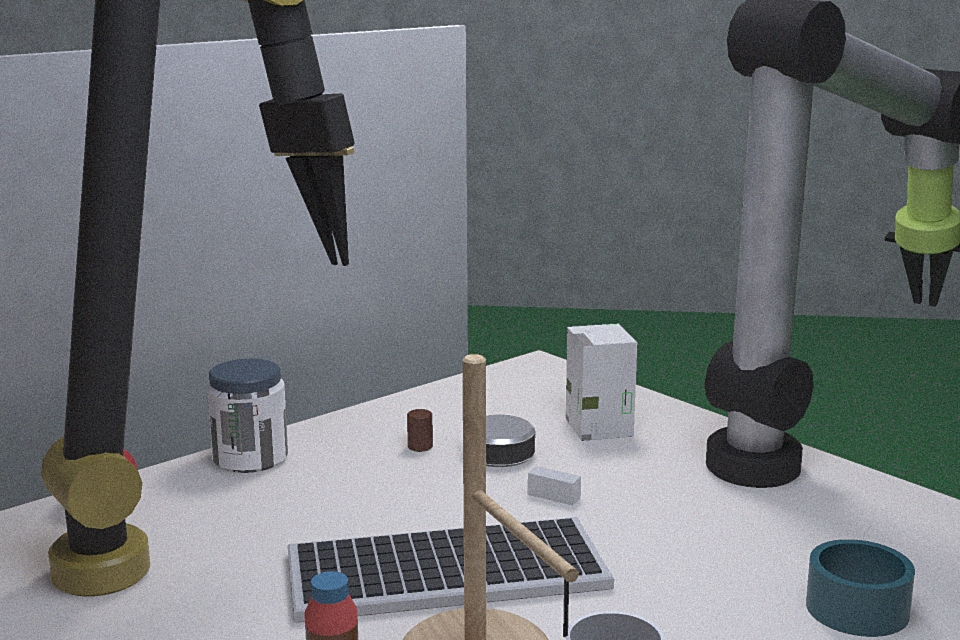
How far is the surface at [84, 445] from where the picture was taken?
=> The surface at [84, 445] lies at roughly 1.13 meters from the camera.
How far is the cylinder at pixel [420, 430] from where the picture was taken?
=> The cylinder at pixel [420, 430] lies at roughly 1.47 meters from the camera.
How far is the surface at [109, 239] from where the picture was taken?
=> The surface at [109, 239] lies at roughly 1.09 meters from the camera.
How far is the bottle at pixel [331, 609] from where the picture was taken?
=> The bottle at pixel [331, 609] lies at roughly 0.99 meters from the camera.
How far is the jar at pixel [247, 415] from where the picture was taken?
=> The jar at pixel [247, 415] lies at roughly 1.39 meters from the camera.
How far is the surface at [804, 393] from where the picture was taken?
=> The surface at [804, 393] lies at roughly 1.38 meters from the camera.
